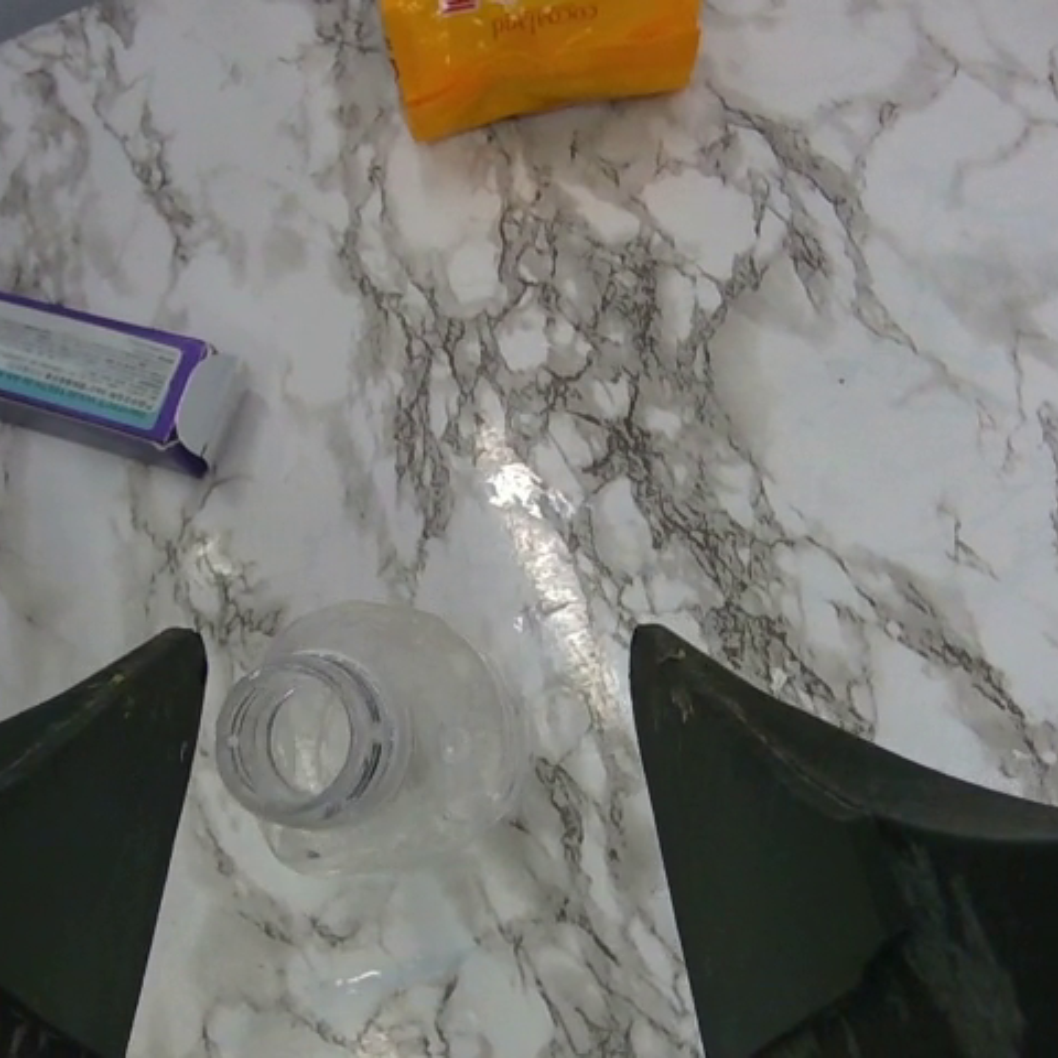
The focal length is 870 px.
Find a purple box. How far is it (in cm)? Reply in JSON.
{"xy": [36, 364], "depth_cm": 36.7}
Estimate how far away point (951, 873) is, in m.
0.053
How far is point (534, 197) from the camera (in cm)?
39.6
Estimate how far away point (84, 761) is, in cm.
10.1
